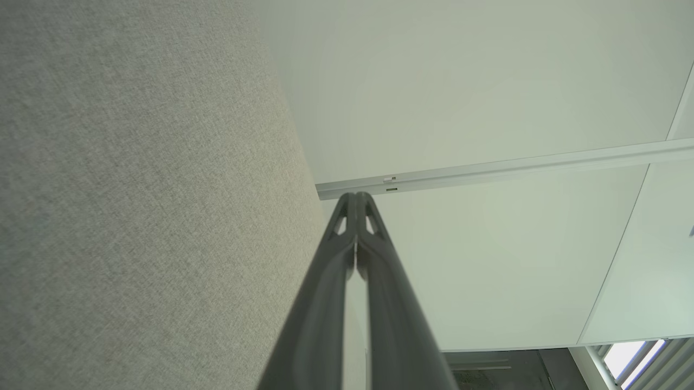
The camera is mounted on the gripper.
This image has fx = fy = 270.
**Question:** Estimate the camera's range to the metal rail @ 487,170. [mm] Just the number.
**Answer:** 724

**Question:** What's the distance to the surface at 507,37 from the camera position? [mm] Just the number.
**Answer:** 566

**Question:** What's the depth to the surface at 237,328? [mm] Just the number.
**Answer:** 218

